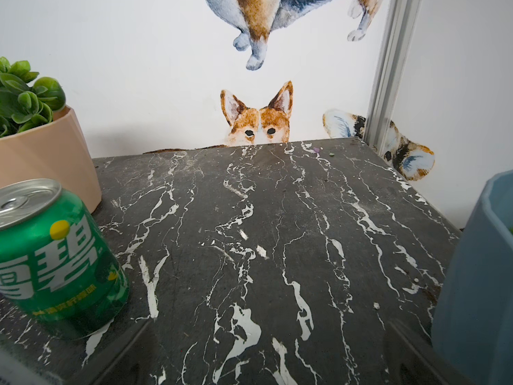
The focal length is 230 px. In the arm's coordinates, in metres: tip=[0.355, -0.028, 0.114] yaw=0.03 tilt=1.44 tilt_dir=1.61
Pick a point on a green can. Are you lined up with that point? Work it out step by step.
Green can: at (32, 243)
Where the gripper would land if lowered vertically: below the image
Error right in the image ≈ -0.146 m
Error up in the image ≈ 0.050 m
Image right, in the arm's axes = (cos(yaw), sin(yaw)) = (cos(0.03), sin(0.03)) = (1.000, 0.030)
Image up, in the arm's axes = (-sin(yaw), cos(yaw)) = (-0.030, 1.000)
Move = error right × image right + error up × image up = -0.146 × (1.000, 0.030) + 0.050 × (-0.030, 1.000) = (-0.147, 0.046) m
New position = tip + move = (0.355, -0.028) + (-0.147, 0.046) = (0.208, 0.018) m
Length of the move = √((-0.147)² + 0.046²) = 0.154 m
Lined up (within 0.02 m)? 0.154 ≥ 0.02, so no
